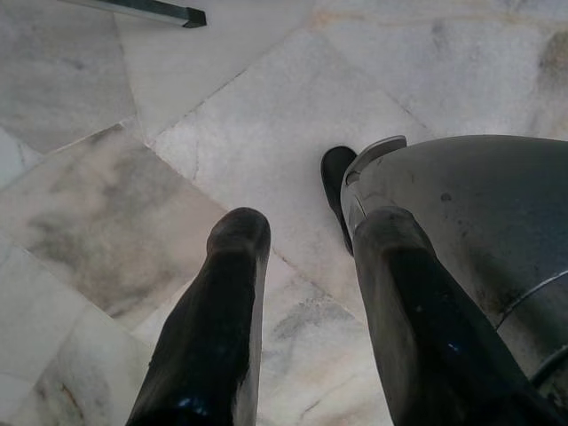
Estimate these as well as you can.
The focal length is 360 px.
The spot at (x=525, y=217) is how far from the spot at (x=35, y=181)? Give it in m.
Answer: Best guess: 0.710 m.
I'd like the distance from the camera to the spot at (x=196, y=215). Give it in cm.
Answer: 59.8 cm.
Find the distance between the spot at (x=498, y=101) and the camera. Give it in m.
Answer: Roughly 0.543 m.
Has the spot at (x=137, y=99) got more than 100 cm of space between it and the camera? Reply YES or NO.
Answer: NO
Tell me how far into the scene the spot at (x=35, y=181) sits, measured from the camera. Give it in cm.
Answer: Roughly 60.2 cm from the viewpoint.
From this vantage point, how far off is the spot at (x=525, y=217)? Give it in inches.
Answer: About 4.0 in.
